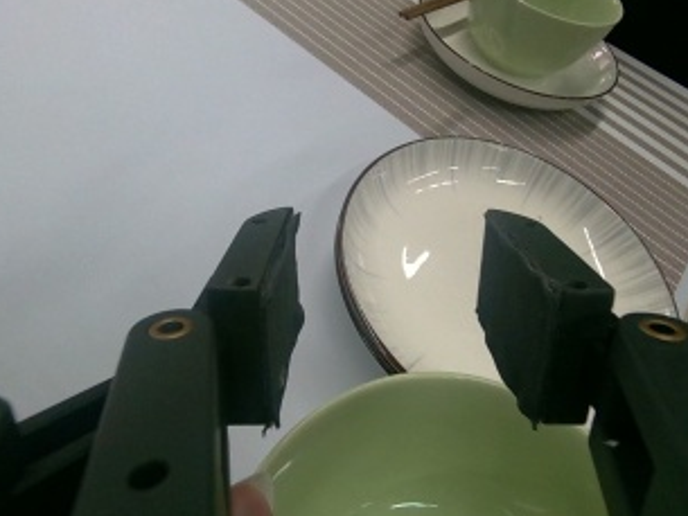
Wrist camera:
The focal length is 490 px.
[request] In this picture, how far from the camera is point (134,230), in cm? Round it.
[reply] 25
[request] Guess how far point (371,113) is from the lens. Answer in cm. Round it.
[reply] 35
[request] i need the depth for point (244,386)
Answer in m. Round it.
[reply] 0.08
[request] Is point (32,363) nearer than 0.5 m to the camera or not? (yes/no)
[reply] yes
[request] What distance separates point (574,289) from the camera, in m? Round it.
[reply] 0.08
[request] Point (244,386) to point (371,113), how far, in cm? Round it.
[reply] 30
